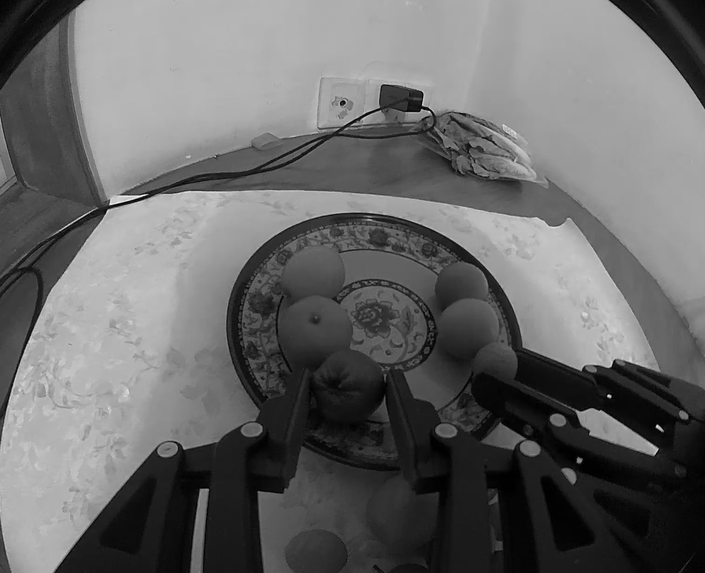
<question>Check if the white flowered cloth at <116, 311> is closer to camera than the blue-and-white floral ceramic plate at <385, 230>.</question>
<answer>yes</answer>
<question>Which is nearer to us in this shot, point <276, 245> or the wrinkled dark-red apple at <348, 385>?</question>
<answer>the wrinkled dark-red apple at <348, 385></answer>
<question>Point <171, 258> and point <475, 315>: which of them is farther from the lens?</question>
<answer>point <171, 258></answer>
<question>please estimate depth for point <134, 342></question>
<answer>about 13.5 centimetres</answer>
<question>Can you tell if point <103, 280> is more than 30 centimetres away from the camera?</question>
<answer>no</answer>
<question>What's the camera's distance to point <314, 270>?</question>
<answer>about 15.0 centimetres</answer>
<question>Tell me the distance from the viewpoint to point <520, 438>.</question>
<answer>about 12.9 centimetres</answer>
